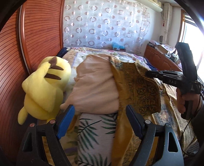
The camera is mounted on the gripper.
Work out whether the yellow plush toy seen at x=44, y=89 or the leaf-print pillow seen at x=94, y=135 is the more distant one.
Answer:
It would be the yellow plush toy.
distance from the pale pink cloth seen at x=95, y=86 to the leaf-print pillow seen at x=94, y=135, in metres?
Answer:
About 0.111m, straight-line.
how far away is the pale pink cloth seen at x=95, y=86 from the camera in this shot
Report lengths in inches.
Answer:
About 7.6in.
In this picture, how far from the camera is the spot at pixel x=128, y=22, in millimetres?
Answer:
It's roughly 1297mm from the lens.
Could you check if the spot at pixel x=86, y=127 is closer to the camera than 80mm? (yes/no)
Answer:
no
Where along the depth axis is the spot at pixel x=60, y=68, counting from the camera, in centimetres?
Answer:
Looks like 36.7cm.
